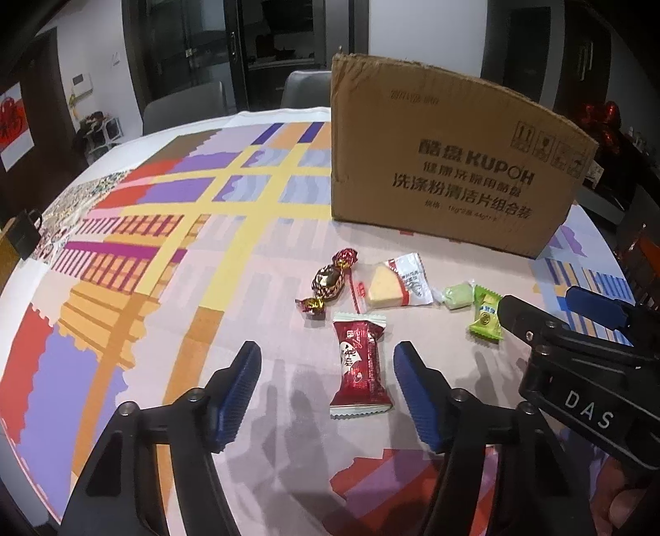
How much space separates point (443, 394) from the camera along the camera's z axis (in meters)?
0.074

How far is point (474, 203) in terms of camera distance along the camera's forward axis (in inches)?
7.18

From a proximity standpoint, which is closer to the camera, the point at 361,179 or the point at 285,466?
the point at 285,466

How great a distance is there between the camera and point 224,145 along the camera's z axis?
40.2cm

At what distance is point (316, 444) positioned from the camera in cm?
12.4

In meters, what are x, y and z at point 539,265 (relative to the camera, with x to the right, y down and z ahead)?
(0.231, -0.016, 0.204)

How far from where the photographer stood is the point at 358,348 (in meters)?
0.143

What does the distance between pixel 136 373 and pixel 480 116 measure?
12.37 inches

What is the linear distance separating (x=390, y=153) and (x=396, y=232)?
80 mm

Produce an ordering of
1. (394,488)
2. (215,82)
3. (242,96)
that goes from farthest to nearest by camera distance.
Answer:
(242,96), (215,82), (394,488)

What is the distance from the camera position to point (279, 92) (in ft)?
8.482

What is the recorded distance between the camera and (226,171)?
1.064 feet

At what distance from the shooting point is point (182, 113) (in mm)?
627

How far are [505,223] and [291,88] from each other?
635 mm

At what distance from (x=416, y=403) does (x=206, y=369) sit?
135mm

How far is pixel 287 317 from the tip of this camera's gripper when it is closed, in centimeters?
5.5

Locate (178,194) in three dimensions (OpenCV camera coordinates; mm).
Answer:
(-207, -120, 297)

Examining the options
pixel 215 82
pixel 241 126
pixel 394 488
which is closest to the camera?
pixel 394 488

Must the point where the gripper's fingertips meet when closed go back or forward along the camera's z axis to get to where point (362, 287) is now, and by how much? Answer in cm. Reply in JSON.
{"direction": "forward", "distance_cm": 5.2}

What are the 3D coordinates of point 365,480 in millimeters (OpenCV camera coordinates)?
(22, 113, 109)

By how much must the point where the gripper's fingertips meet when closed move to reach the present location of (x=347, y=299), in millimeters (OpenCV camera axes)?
(15, -21, 55)

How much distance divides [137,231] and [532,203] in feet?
1.408

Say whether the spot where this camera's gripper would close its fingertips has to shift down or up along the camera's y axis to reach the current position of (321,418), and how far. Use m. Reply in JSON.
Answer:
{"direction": "down", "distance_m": 0.046}

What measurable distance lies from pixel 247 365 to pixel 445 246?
200 millimetres

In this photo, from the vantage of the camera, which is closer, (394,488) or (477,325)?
(394,488)

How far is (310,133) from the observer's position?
1.346 ft

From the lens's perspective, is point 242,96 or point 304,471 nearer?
point 304,471
